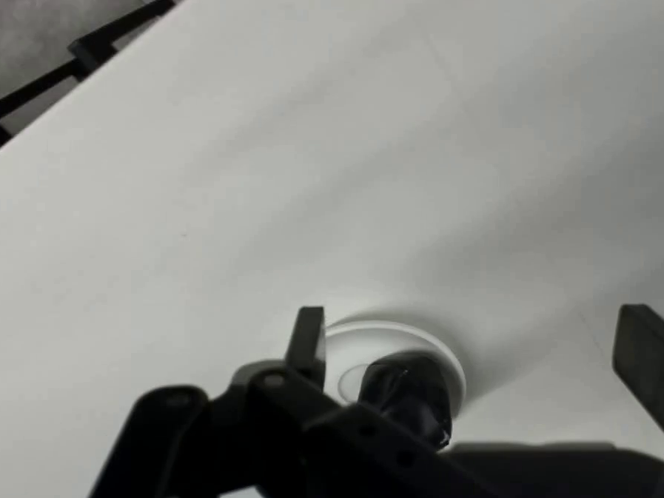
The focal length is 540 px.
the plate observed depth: 31.8cm
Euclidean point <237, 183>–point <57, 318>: 13.9cm
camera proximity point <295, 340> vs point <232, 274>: point <295, 340>
